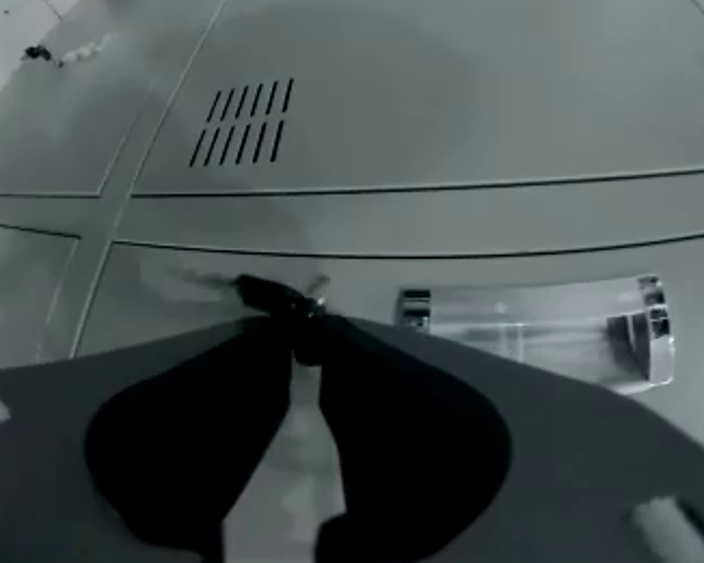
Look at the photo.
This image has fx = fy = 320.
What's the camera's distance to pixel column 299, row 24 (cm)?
20.3 cm
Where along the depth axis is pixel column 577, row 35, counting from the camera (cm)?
15.4 cm
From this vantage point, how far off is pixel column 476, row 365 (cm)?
8.0 cm
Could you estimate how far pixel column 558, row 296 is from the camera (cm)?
13.6 cm
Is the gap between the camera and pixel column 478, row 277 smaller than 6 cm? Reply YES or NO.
NO
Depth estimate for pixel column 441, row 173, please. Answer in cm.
15.5 cm
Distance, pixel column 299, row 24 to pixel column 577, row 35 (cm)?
21.1 cm
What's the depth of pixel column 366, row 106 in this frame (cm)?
17.2 cm
